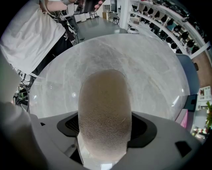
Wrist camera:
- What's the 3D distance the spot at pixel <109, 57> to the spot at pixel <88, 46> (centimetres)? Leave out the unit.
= 9
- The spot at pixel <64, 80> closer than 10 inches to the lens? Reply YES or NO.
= YES
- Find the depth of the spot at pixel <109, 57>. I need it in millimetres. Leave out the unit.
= 124
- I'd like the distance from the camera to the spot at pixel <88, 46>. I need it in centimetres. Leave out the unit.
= 14
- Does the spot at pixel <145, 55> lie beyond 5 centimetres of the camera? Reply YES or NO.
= YES
